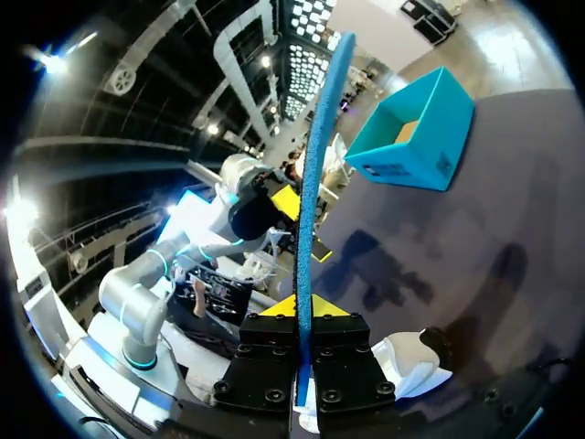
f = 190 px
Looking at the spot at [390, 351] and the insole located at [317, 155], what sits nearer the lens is the insole located at [317, 155].
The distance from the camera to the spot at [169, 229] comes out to 160 cm.
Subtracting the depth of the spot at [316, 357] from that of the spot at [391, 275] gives 30 cm.
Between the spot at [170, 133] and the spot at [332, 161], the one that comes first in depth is the spot at [332, 161].
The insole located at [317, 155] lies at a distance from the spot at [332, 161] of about 221 cm.
